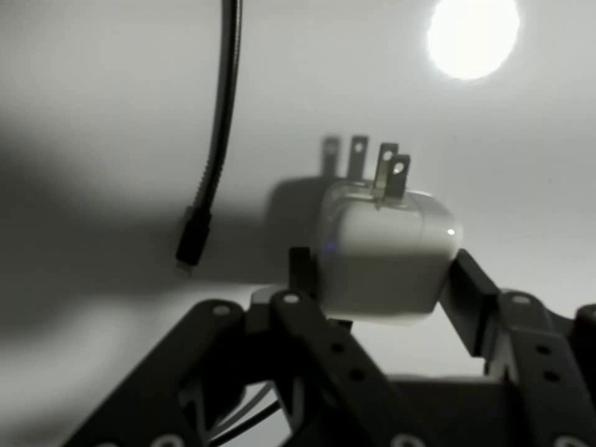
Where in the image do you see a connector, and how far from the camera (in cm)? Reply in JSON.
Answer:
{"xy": [193, 241], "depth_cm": 15.9}

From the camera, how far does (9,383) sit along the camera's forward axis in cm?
17.3

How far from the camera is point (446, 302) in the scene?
0.164 metres

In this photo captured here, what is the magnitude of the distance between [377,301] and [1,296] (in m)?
0.130

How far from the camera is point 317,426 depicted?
0.275 feet

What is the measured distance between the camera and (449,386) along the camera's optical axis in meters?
0.095

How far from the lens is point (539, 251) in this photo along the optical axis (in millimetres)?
207

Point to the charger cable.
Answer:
(222, 126)

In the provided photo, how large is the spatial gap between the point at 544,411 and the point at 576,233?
0.160 meters

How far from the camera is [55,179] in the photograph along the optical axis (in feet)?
0.482

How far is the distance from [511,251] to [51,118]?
18.8 centimetres

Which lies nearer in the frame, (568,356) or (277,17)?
(568,356)

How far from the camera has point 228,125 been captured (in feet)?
0.492

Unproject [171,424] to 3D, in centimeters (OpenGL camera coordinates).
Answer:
(-2.3, -3.6, -8.2)

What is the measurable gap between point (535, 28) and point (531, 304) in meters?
0.102

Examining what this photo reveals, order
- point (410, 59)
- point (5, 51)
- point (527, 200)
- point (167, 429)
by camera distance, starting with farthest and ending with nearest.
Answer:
1. point (527, 200)
2. point (410, 59)
3. point (5, 51)
4. point (167, 429)

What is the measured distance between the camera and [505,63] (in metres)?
0.166

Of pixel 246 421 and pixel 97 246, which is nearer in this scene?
pixel 97 246

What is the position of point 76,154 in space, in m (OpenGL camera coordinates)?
(-0.070, 0.022, -0.145)
